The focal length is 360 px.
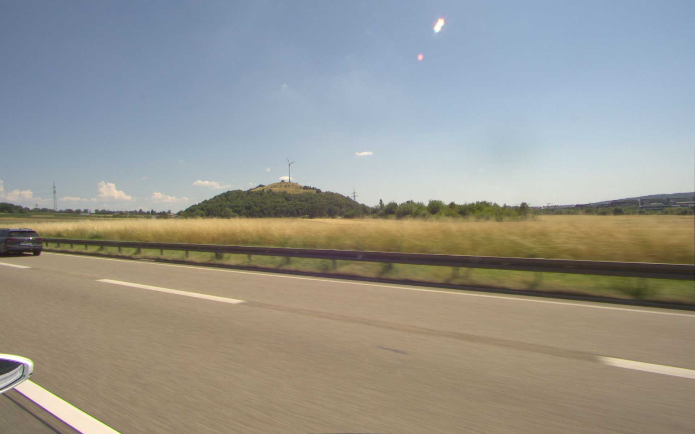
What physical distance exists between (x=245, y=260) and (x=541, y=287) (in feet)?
34.1

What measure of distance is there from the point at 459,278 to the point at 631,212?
9.08 m

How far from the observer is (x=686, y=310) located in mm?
6702

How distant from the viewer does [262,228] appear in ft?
58.9

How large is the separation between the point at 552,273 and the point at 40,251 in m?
24.2

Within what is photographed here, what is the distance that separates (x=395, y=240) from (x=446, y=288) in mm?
5033

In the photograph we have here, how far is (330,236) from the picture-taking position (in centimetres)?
1568

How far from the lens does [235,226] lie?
18951mm

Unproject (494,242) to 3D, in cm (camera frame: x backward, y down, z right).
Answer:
(-1263, 65, 522)

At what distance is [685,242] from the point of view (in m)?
9.55

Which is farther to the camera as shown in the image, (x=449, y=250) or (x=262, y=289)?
(x=449, y=250)

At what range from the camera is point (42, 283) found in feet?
31.5

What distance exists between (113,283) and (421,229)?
1077 centimetres

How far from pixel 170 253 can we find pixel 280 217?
573 centimetres

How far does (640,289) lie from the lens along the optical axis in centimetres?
741

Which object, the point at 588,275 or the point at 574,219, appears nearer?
the point at 588,275

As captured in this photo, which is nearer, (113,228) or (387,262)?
(387,262)

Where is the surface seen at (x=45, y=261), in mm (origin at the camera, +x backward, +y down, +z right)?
(-15613, 1611, -13315)

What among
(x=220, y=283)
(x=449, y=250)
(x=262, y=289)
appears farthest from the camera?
(x=449, y=250)

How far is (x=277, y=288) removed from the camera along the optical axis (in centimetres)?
895

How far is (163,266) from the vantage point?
45.9ft

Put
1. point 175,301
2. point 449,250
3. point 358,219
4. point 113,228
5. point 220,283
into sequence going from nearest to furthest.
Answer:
point 175,301, point 220,283, point 449,250, point 358,219, point 113,228

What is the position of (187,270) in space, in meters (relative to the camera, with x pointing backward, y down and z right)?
(-12.85, 1.62, -5.82)
